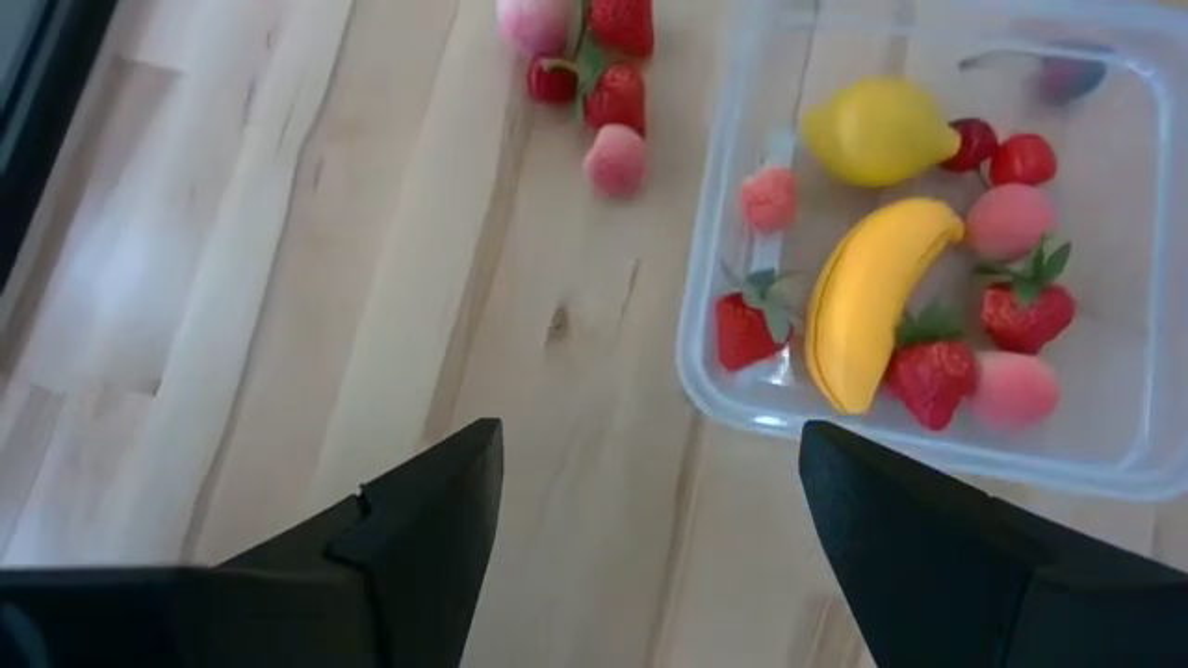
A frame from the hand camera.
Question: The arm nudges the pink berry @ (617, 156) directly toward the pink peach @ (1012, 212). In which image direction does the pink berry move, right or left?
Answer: Right

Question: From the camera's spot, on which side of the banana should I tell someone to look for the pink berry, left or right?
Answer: Left

